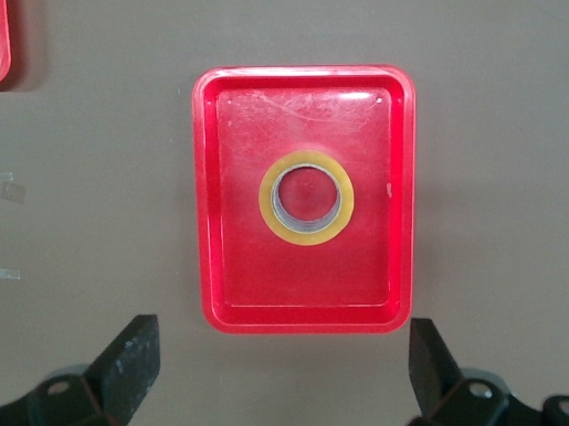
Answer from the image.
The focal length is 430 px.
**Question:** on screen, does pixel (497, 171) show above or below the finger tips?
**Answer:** above

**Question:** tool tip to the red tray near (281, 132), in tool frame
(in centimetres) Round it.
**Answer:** 3 cm to the left; 7 cm up; 39 cm forward

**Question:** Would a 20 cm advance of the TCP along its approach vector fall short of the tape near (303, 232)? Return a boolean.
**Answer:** true

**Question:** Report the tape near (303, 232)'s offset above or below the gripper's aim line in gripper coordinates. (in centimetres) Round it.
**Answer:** 5 cm down

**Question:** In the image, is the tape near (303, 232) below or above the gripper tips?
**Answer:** above

